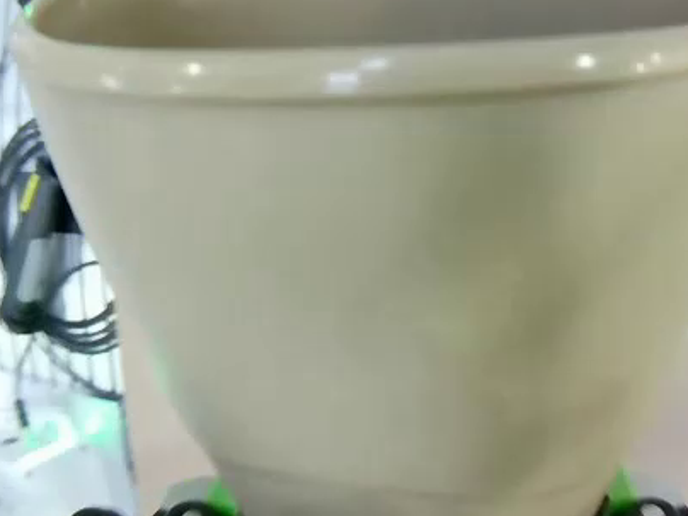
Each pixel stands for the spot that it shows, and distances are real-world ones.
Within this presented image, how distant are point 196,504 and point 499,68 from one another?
9.3 cm

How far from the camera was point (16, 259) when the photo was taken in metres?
0.55

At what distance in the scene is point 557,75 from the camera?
37 mm

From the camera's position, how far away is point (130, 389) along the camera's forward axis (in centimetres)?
40.5

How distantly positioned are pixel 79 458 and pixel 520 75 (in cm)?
65.8

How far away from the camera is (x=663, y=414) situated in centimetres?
30.0

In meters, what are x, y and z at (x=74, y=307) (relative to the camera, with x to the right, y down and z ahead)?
(-0.277, 0.051, 0.593)

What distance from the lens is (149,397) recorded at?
0.40 m

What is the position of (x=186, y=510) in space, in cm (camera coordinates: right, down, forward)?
(-2.8, 4.4, 10.0)

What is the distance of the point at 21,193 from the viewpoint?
566 mm

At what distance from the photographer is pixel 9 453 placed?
21.68 inches

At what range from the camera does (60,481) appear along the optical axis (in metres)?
0.55

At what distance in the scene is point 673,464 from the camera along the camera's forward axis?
0.30 meters

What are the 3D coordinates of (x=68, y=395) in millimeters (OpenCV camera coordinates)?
(-295, 146, 606)
